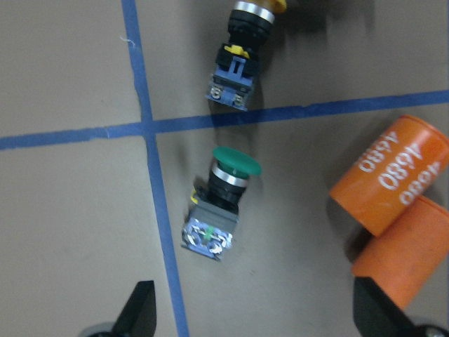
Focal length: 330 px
which direction should the robot hand go, and how much, to face the orange cylinder located at column 409, row 156 straight on
In mm, please. Right 115 millimeters, up 59 millimeters
How much reach is still needed along the approach axis to get level with the orange cylinder located at column 409, row 156 in mm? 75 millimeters
